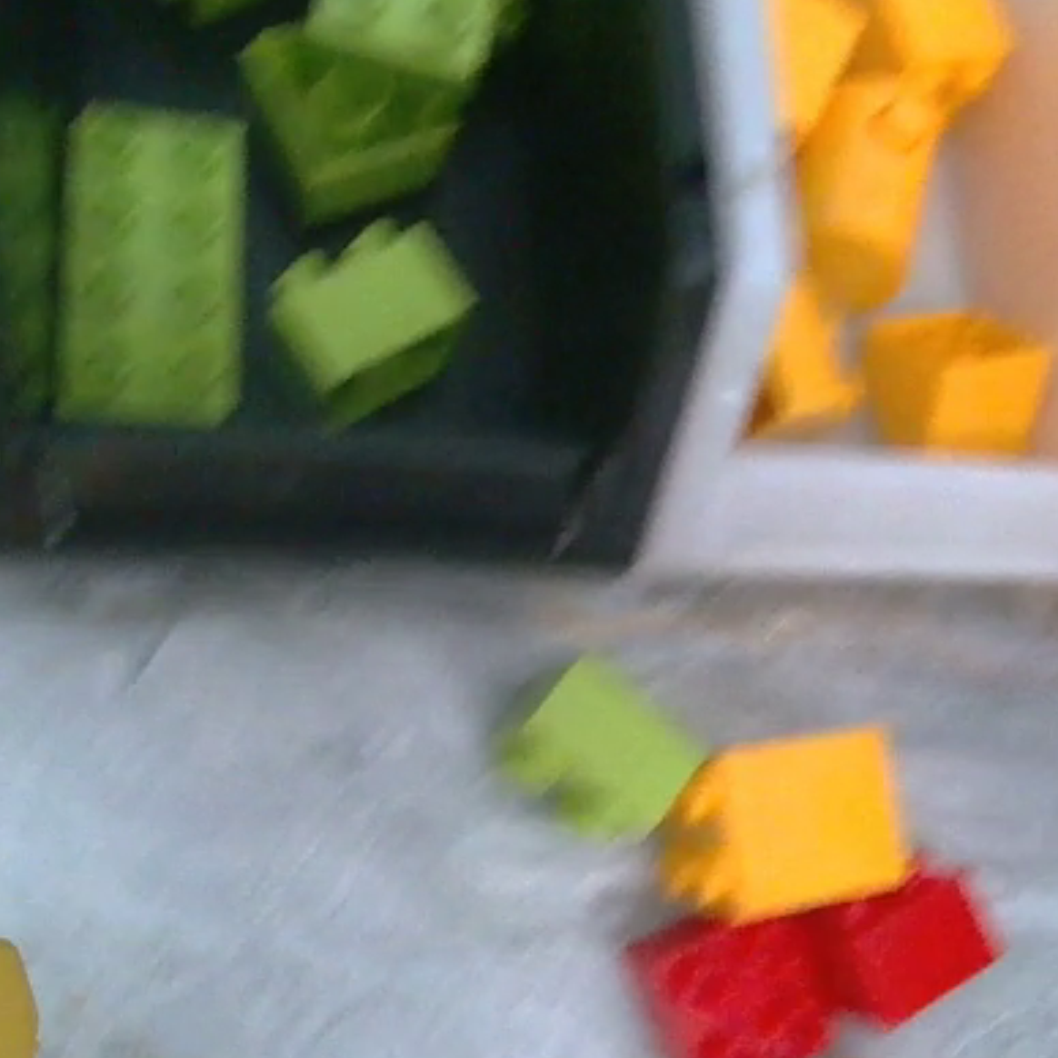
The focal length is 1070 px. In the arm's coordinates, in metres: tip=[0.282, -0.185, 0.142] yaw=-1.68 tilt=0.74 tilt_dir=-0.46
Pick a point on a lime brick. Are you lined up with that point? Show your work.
Lime brick: at (598, 745)
Going straight down, the gripper lands at: (366, 921)
Error right in the picture: about 0.038 m
Error up in the picture: about 0.032 m
Picture right, in the arm's axes = (cos(yaw), sin(yaw)) = (cos(-1.68), sin(-1.68)) = (-0.109, -0.994)
Picture up, in the arm's axes = (-sin(yaw), cos(yaw)) = (0.994, -0.109)
Move = error right * picture right + error up * picture up = 0.038 * (-0.109, -0.994) + 0.032 * (0.994, -0.109) = (0.028, -0.041) m
Target = tip + move = (0.282, -0.185) + (0.028, -0.041) = (0.310, -0.226) m
Distance to move = sqrt(0.028^2 + (-0.041)^2) = 0.050 m
Lined up (within 0.02 m)? 0.050 >= 0.02, so no
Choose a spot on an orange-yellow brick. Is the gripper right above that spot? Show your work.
Orange-yellow brick: at (789, 822)
Going straight down, the gripper lands at: (366, 921)
Error right in the picture: about 0.077 m
Error up in the picture: about 0.019 m
Picture right, in the arm's axes = (cos(yaw), sin(yaw)) = (cos(-1.68), sin(-1.68)) = (-0.109, -0.994)
Picture up, in the arm's axes = (-sin(yaw), cos(yaw)) = (0.994, -0.109)
Move = error right * picture right + error up * picture up = 0.077 * (-0.109, -0.994) + 0.019 * (0.994, -0.109) = (0.010, -0.079) m
Target = tip + move = (0.282, -0.185) + (0.010, -0.079) = (0.292, -0.264) m
Distance to move = sqrt(0.010^2 + (-0.079)^2) = 0.080 m
Lined up (within 0.02 m)? 0.080 >= 0.02, so no
